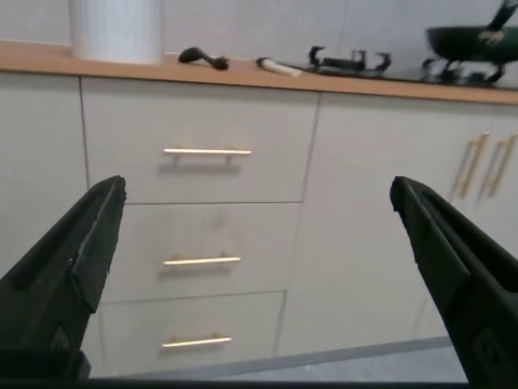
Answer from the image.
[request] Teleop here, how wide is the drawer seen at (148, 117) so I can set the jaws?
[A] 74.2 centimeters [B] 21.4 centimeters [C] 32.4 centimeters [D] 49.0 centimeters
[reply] B
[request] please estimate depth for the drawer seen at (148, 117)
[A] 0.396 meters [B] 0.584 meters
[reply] B
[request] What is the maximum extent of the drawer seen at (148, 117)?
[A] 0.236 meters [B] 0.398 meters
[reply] B
